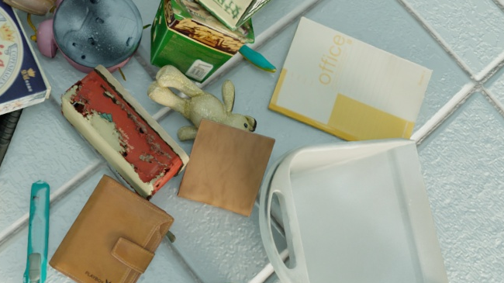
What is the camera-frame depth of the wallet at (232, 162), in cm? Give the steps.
Edge pixels: (238, 128), (213, 206)
Real span across the view ≈ 10.5 cm
Span in pixels = √((238 - 213)² + (206 - 128)²) = 82 px
Focal length ≈ 710 px
Depth = focal length × real span / span in pixels = 710 × 10.5 / 82 = 90.9 cm
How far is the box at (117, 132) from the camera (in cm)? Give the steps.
Edge pixels: (75, 83), (169, 180)
Real span across the view ≈ 17.1 cm
Span in pixels = √((169 - 75)² + (180 - 83)²) = 135 px
Depth = focal length × real span / span in pixels = 710 × 17.1 / 135 = 89.9 cm
